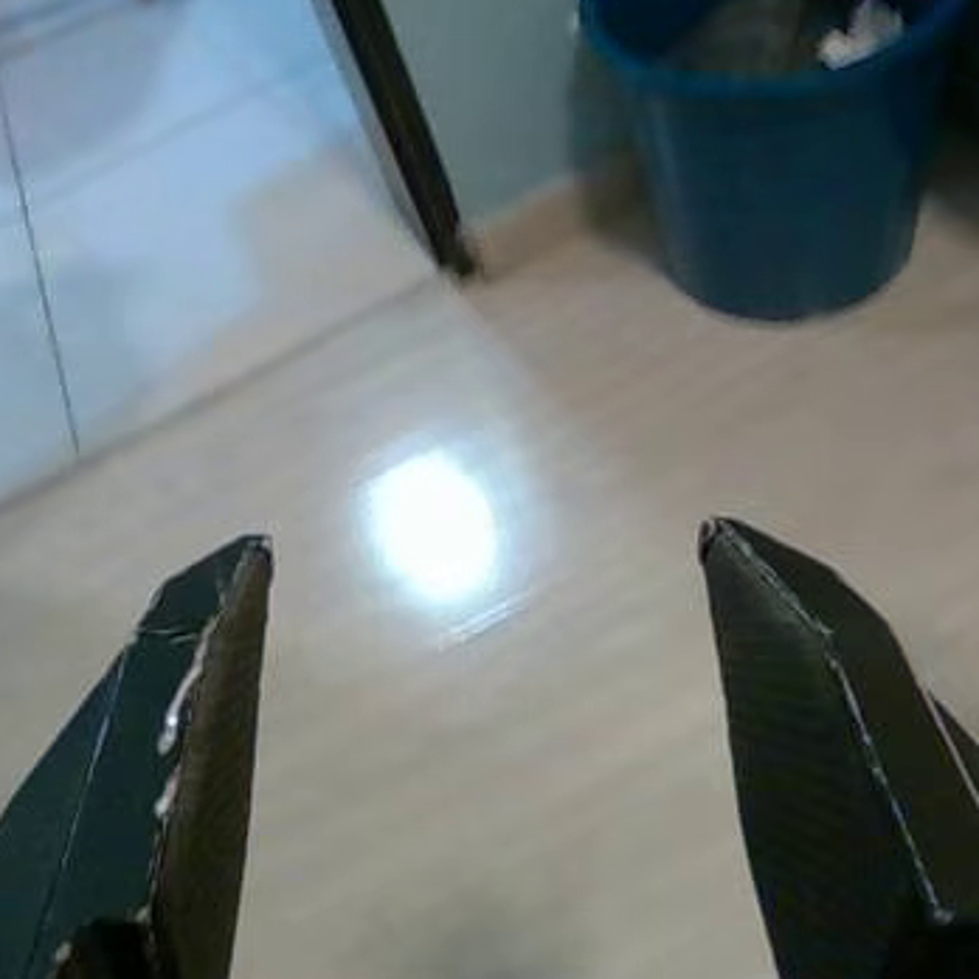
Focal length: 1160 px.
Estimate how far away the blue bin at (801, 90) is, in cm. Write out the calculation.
Physical size ≈ 27.2 cm
Endpoints: (586, 35), (935, 124)
Apparent size = sqrt((935 - 586)^2 + (124 - 35)^2) = 360 px
Depth = focal length * physical size / apparent size = 1160 * 27.2 / 360 = 87.6 cm
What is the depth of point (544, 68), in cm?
104.5
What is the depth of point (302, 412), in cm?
113.3
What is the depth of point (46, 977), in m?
0.064
